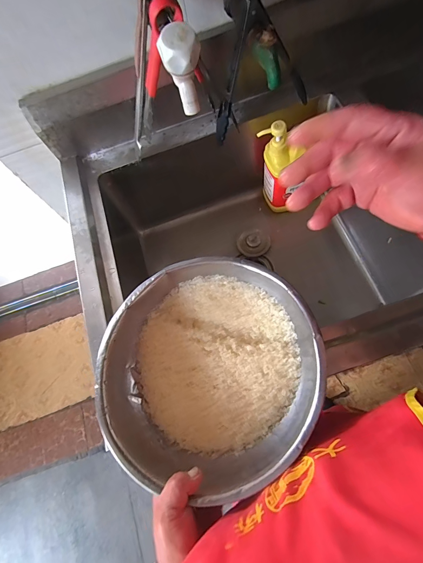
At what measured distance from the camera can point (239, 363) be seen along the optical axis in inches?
17.07

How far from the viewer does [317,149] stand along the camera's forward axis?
9.30 inches

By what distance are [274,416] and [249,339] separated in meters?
0.107

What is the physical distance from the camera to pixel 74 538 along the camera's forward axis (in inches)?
48.32

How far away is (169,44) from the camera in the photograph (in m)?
0.320

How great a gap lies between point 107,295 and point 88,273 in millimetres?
57

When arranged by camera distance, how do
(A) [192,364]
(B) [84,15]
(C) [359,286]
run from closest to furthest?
(A) [192,364], (B) [84,15], (C) [359,286]

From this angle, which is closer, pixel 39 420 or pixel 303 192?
pixel 303 192

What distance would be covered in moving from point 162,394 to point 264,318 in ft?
0.608

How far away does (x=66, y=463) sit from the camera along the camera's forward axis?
1.331 meters

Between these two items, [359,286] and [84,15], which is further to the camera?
[359,286]

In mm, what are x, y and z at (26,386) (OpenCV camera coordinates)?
(-899, 509, 1487)

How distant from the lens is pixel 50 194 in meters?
0.793

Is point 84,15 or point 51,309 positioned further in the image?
point 51,309

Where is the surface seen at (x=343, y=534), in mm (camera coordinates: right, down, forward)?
(89, 171, 207)

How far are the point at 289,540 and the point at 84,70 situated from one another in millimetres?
733

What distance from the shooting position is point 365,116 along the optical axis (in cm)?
21.4

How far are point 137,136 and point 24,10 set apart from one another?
9.29 inches

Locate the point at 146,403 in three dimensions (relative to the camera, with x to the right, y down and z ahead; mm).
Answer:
(-95, 181, 451)

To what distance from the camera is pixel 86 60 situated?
0.551 meters

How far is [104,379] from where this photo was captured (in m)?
0.407

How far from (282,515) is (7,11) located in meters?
0.753

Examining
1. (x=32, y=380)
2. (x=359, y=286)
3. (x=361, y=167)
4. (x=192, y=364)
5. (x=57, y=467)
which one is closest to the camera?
(x=361, y=167)
